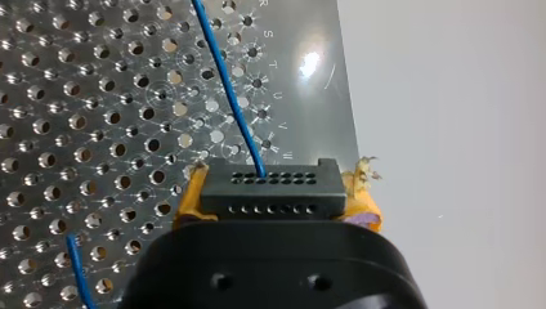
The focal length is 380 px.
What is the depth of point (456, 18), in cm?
27.8
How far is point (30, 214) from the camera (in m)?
0.227
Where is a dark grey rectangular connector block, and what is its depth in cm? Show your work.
Position in the image: (300, 191)
Opposite edges: (204, 188), (343, 188)
Size in the image = 343 - 204 = 139 px
Real size ≈ 4.2 cm
Distance = focal length × real size / size in the image = 380 × 4.2 / 139 = 11.5 cm
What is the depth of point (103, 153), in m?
0.234
